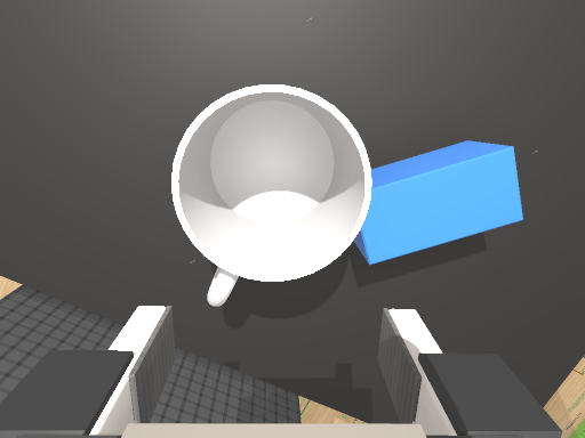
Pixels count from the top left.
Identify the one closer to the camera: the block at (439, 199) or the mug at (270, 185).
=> the block
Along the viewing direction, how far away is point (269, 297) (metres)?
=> 0.283m
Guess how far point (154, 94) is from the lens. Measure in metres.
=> 0.242m
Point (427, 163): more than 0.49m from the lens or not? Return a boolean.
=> false
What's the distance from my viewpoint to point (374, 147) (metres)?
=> 0.258m
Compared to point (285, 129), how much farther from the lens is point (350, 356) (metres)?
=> 0.052m
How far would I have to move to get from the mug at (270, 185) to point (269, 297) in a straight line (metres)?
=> 0.085m
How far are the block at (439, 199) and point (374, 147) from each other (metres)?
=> 0.063m
